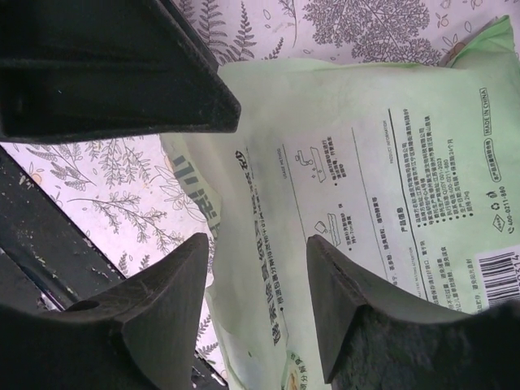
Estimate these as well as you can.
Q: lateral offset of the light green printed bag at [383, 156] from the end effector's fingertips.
right 8.4 cm
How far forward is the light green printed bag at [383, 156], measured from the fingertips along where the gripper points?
about 9.1 cm
